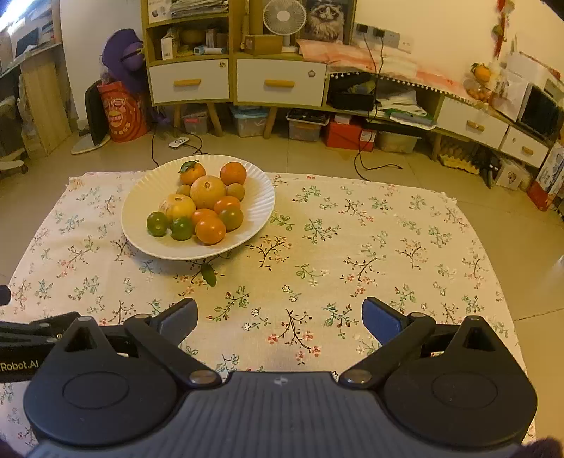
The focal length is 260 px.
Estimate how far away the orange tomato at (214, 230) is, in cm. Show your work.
Real size ≈ 3.6 cm
Edge pixels: (195, 232), (226, 229)
Size in the image = √((226 − 195)² + (232 − 229)²) = 31 px
Distance = focal length × real size ÷ size in the image = 260 × 3.6 ÷ 31 = 30.2 cm
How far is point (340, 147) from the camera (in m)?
1.137
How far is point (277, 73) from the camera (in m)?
0.895
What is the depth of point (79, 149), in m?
1.111
